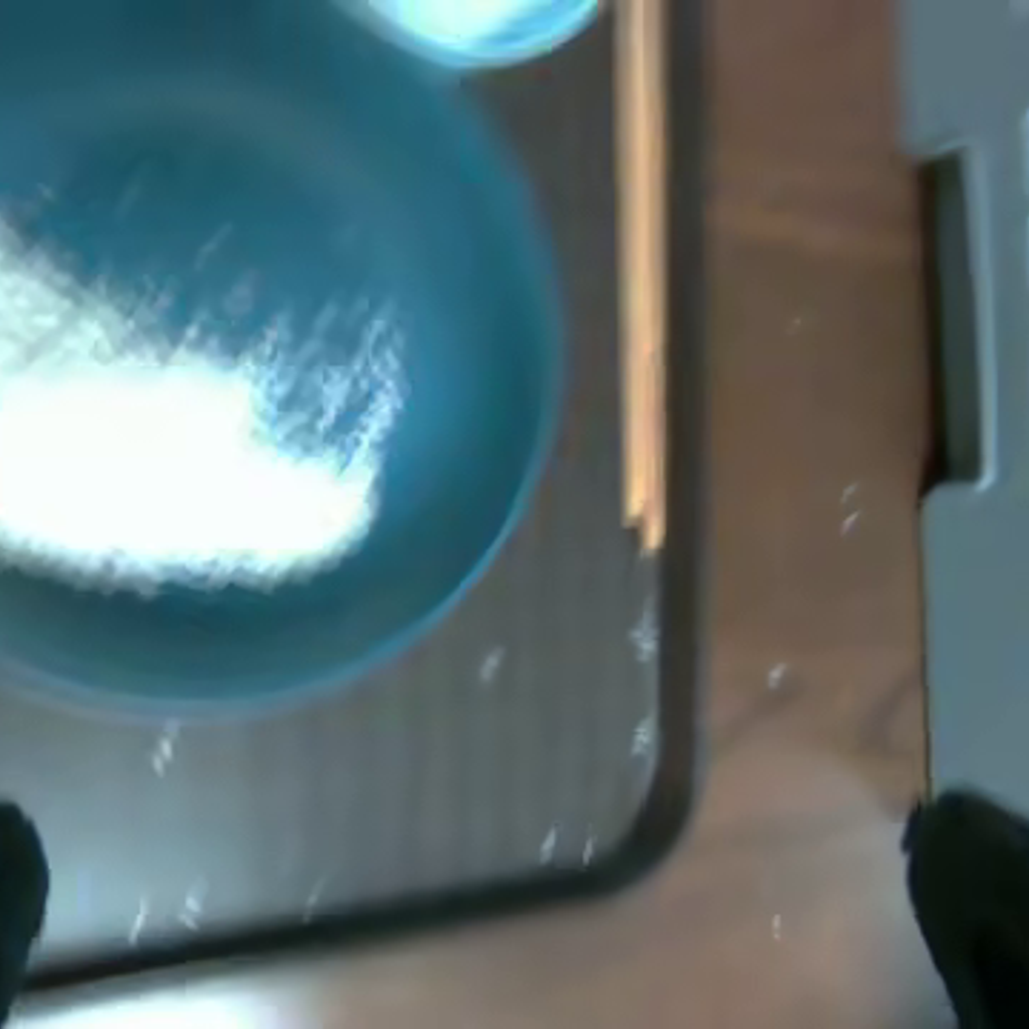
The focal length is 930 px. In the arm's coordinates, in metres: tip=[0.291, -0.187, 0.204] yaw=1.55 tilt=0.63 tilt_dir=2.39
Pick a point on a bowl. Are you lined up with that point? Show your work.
Bowl: pixel (164, 341)
Where the gripper would land if it went straight down: (178, 631)
Offset right in the image: about -0.003 m
Offset up in the image: about 0.085 m
Image right, in the arm's axes = (cos(yaw), sin(yaw)) = (cos(1.55), sin(1.55)) = (0.021, 1.000)
Image up, in the arm's axes = (-sin(yaw), cos(yaw)) = (-1.000, 0.021)
Move = offset right * image right + offset up * image up = -0.003 * (0.021, 1.000) + 0.085 * (-1.000, 0.021) = (-0.085, -0.001) m
New position = tip + move = (0.291, -0.187) + (-0.085, -0.001) = (0.206, -0.188) m
Length of the move = sqrt((-0.085)^2 + (-0.001)^2) = 0.085 m
Lined up (within 0.02 m)? 0.085 >= 0.02, so no
